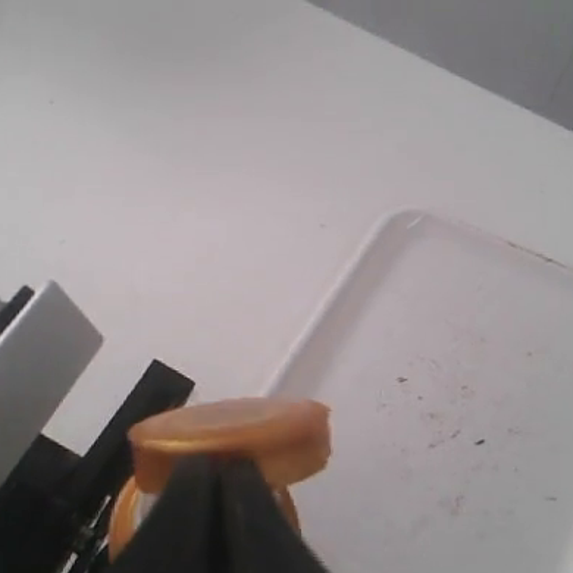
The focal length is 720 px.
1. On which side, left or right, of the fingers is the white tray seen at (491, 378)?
right
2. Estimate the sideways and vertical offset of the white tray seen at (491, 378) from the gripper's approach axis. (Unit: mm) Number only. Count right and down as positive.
[168, 112]
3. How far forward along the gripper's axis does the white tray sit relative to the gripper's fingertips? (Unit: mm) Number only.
292
